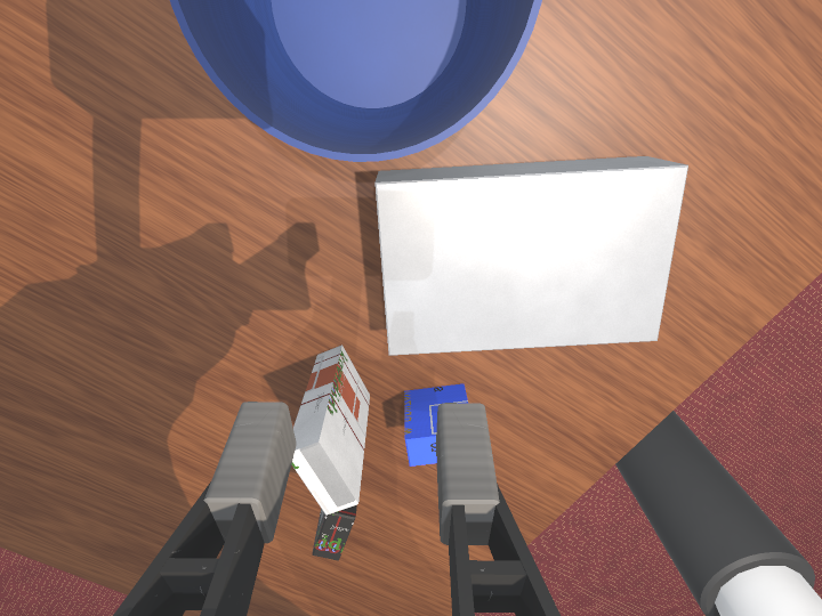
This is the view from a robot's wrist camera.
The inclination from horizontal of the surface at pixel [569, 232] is 0°.
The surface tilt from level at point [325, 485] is 0°.
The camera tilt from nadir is 24°.
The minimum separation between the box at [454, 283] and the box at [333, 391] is 3 centimeters.
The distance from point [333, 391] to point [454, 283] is 9 centimeters.
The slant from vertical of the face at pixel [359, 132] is 14°.
